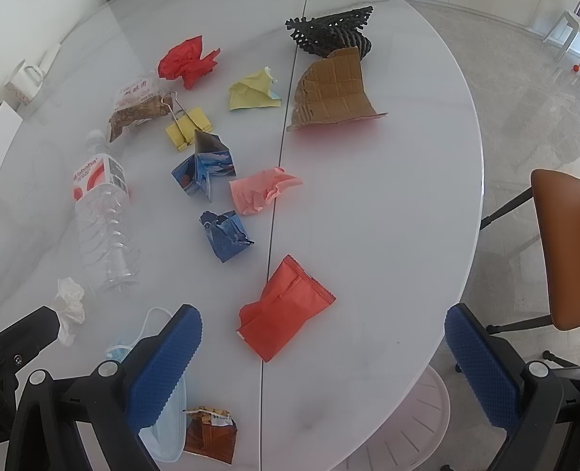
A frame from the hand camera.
Looking at the pale round bin lid at (400, 430) and the red pouch at (285, 309), the camera sits closer to the red pouch.
The point at (304, 370) sits 23.5 cm from the camera.
The point at (430, 194) is at a depth of 26.9 cm.
When the point at (546, 293) and the point at (412, 249) are compared by distance to the camera, the closer is the point at (412, 249).
The point at (145, 7) is at a depth of 49.6 cm.
The actual distance between the pale round bin lid at (400, 430) and the red pouch at (285, 309) is close to 47.1 cm.
Relative to the camera, the point at (164, 310) sits at a depth of 26.5 cm.
